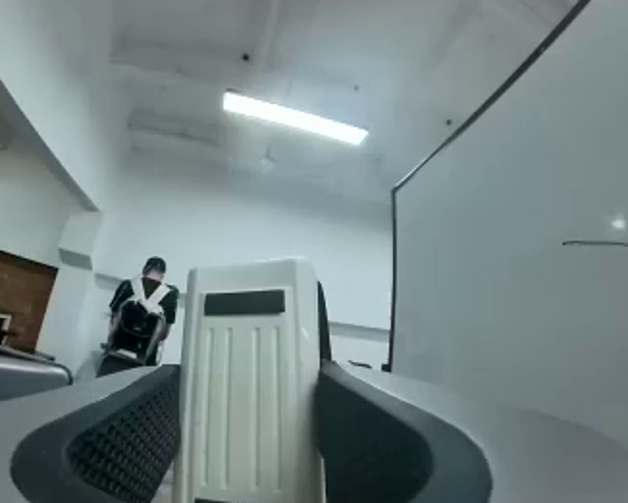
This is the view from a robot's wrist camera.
Give me the depth of the spot at pixel (106, 413). Answer in meters. -> 0.06
Guess how far the spot at pixel (14, 87) is from the lens. Answer in meters. -> 1.08
Quick one: depth of the spot at pixel (378, 344) in meters? -> 3.80
Guess how far the spot at pixel (139, 51) is from the lens. Answer in meters. -> 2.13
What's the camera depth reading for the spot at pixel (359, 49) in meters? -> 2.26
